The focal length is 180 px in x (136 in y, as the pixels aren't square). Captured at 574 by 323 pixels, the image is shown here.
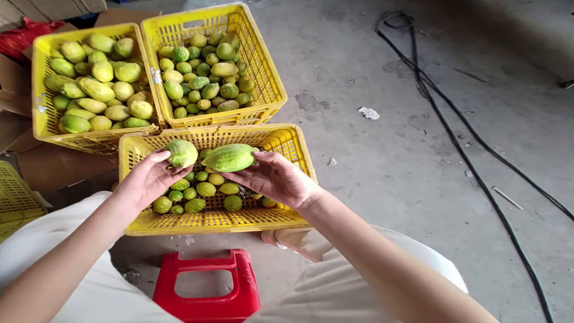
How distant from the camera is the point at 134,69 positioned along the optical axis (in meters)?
0.403

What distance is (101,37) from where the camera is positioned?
0.375 meters

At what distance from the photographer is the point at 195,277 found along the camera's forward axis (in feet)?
1.879

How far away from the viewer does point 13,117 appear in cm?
29.6

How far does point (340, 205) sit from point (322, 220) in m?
0.034

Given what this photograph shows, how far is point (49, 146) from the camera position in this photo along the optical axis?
0.424 metres

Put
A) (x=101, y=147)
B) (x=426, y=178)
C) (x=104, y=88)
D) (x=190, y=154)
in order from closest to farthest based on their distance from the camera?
(x=190, y=154) → (x=104, y=88) → (x=101, y=147) → (x=426, y=178)

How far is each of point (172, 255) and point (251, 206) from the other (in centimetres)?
36.7

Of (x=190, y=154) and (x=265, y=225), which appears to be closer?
(x=190, y=154)

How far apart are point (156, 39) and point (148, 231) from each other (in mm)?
818

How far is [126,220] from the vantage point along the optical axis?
0.573 feet

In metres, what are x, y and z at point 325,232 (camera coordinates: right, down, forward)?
(0.043, 0.119, 0.276)

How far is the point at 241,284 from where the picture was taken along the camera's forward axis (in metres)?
0.468

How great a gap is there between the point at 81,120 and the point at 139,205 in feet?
1.390

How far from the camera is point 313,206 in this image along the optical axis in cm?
27.4

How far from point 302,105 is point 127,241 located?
3.315 feet

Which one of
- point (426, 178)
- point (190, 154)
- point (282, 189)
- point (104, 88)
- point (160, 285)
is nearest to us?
point (190, 154)

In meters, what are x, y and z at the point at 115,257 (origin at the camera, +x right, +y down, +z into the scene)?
(-0.591, 0.489, 0.475)

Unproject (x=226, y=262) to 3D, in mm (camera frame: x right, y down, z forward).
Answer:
(-173, 422, 547)

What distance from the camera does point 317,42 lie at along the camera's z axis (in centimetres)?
96.9

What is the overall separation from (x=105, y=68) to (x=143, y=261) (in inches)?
34.72

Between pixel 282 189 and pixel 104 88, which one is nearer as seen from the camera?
pixel 282 189

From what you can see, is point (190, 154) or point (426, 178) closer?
point (190, 154)
